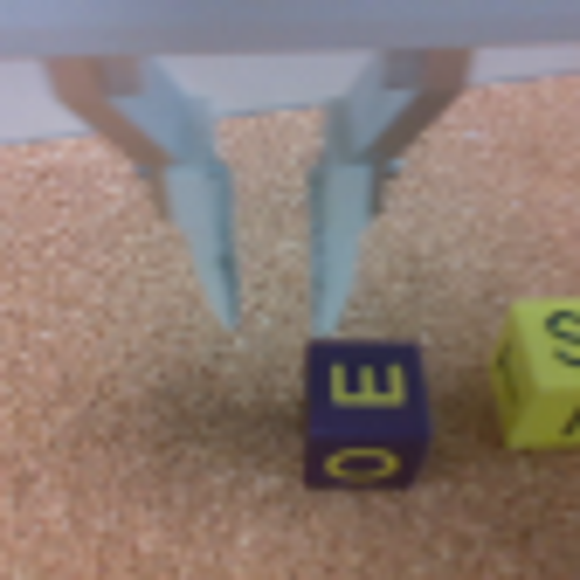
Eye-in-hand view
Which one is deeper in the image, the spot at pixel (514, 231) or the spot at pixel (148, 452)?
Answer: The spot at pixel (514, 231).
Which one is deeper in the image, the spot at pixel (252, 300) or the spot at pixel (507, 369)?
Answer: The spot at pixel (252, 300).
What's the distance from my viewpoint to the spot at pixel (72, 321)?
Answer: Around 26.9 centimetres.
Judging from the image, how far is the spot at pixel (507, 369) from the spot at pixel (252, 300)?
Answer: Around 9.7 centimetres.
